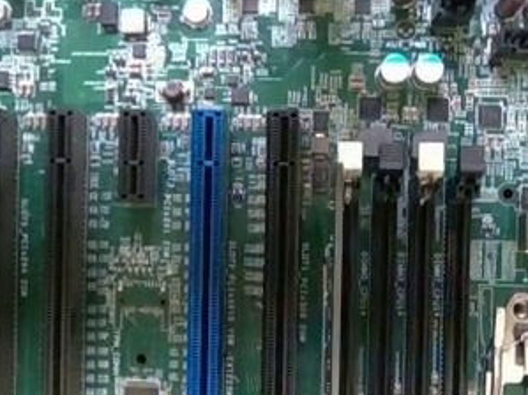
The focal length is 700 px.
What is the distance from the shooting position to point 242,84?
0.668 ft

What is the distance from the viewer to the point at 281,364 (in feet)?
0.622

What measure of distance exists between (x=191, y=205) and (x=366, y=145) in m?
0.051

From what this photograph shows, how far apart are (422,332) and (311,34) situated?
90 millimetres

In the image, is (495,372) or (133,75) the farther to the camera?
(133,75)

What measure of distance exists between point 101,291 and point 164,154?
0.144ft

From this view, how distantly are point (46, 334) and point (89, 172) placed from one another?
0.048 m

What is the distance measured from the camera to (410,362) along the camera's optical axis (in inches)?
7.46

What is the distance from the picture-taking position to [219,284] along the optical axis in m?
0.194

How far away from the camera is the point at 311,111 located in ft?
0.661

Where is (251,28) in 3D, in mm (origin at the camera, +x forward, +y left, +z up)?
(205, 3, 48)

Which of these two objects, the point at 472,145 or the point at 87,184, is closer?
the point at 472,145

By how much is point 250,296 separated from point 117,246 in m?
0.041

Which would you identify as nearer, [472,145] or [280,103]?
[472,145]

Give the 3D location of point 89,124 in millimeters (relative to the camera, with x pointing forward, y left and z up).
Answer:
(205, 50, 21)

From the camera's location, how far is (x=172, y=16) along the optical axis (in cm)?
20.7

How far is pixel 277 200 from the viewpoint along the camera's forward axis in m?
0.193

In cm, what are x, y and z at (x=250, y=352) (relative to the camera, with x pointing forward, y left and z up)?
(19.6, 0.4, -4.4)

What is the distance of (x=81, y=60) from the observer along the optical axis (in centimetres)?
20.7

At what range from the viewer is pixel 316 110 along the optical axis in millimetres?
201

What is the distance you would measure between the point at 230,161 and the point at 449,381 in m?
0.088
